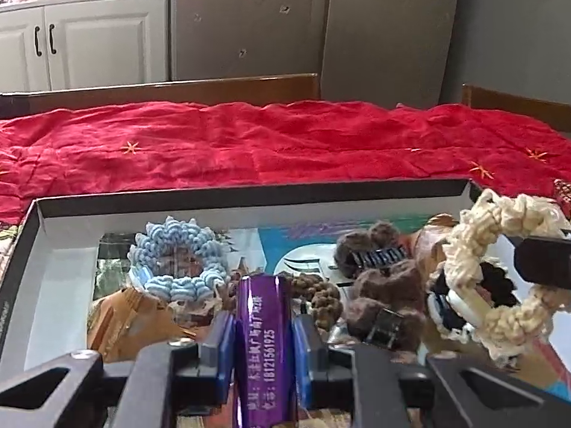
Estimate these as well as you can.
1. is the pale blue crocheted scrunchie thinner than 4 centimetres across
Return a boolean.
False
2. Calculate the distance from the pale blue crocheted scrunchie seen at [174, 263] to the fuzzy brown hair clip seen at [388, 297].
~12.2 centimetres.
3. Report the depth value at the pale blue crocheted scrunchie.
~25.6 centimetres.
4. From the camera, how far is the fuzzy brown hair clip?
~23.3 centimetres.
